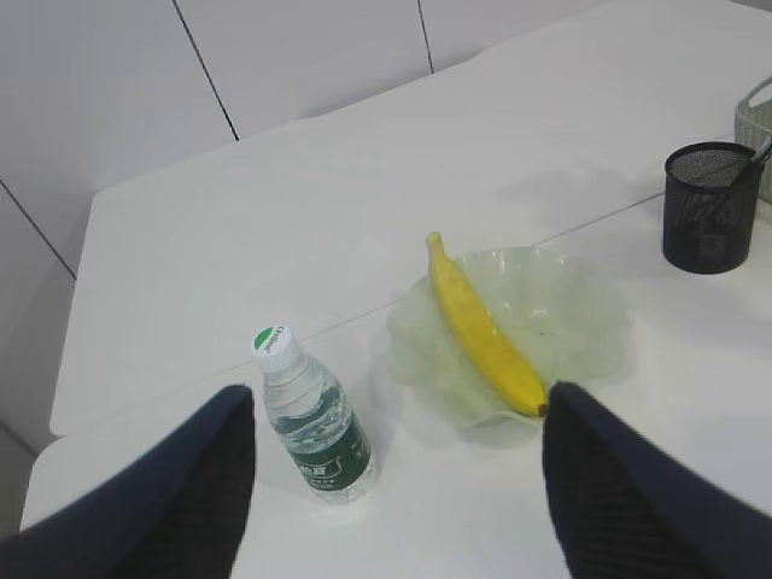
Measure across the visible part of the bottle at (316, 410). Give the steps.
Physical size ~ 5.7 cm
Opposite edges: (275, 431), (345, 396)
Apparent size = sqrt((345 - 275)**2 + (431 - 396)**2) = 78 px
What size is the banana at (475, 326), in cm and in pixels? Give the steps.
Physical size ~ 18.0 cm
Opposite edges: (429, 260), (537, 415)
Apparent size = sqrt((537 - 429)**2 + (415 - 260)**2) = 189 px
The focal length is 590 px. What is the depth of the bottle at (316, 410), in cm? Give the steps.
Distance = focal length * physical size / apparent size = 590 * 5.7 / 78 = 43.1 cm
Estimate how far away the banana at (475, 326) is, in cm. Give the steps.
Distance = focal length * physical size / apparent size = 590 * 18.0 / 189 = 56.2 cm
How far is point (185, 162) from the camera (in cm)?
109.6
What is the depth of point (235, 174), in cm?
100.8
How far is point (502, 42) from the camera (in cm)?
115.7
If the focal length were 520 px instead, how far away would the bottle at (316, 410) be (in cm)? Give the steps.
Distance = focal length * physical size / apparent size = 520 * 5.7 / 78 = 38.0 cm
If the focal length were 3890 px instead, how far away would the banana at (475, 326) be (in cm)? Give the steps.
Distance = focal length * physical size / apparent size = 3890 * 18.0 / 189 = 370.5 cm
